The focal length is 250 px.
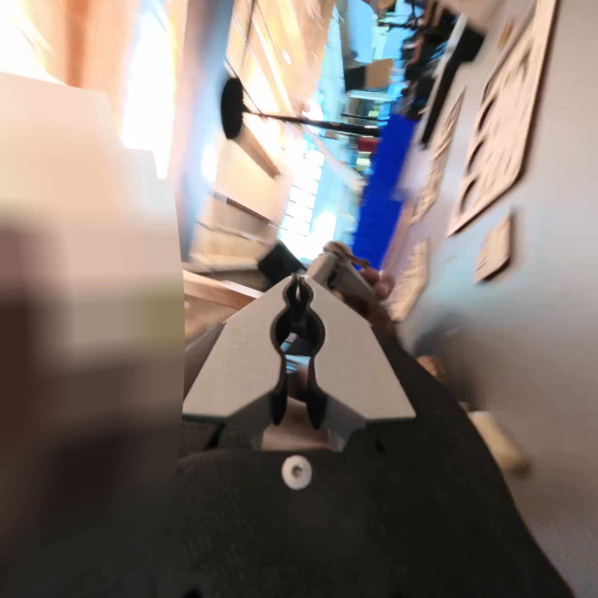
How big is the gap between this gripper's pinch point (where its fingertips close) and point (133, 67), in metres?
2.807

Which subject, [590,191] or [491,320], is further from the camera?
[491,320]

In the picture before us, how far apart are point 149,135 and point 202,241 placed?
1.911 m

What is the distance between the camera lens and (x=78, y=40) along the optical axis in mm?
1878

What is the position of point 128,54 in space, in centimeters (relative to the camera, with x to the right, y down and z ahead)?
(-129.1, -184.4, 189.6)

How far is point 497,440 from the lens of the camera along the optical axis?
10.6cm

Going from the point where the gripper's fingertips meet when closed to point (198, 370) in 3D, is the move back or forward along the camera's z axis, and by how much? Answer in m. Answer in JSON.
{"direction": "back", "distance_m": 0.077}

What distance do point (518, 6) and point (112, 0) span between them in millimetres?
3048

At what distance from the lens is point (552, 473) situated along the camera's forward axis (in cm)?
8.6

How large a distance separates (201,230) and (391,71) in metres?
3.056

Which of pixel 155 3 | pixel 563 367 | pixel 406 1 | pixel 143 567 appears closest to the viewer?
pixel 143 567

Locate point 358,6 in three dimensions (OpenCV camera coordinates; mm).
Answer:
(1144, -5605, 4811)

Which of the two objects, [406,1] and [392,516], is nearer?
[392,516]

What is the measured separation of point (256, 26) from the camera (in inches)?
150.34

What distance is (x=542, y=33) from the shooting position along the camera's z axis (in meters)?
0.170

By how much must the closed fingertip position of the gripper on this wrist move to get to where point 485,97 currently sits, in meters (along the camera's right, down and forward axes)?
(0.188, -0.188, 0.100)

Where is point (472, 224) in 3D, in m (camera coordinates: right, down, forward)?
(0.139, -0.060, 0.201)

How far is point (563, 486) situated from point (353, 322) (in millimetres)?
84

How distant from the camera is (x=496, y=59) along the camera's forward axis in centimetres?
25.3

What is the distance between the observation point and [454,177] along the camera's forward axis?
0.280 m

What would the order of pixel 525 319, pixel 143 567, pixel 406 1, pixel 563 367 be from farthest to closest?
pixel 406 1
pixel 525 319
pixel 563 367
pixel 143 567

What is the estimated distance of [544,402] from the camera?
0.315 ft

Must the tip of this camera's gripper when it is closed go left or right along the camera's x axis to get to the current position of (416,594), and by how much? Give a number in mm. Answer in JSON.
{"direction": "right", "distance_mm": 17}

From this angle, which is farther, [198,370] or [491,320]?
[491,320]

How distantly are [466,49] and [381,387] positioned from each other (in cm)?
48.9

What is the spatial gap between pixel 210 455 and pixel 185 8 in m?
3.681

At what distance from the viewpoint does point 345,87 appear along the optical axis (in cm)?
248.9
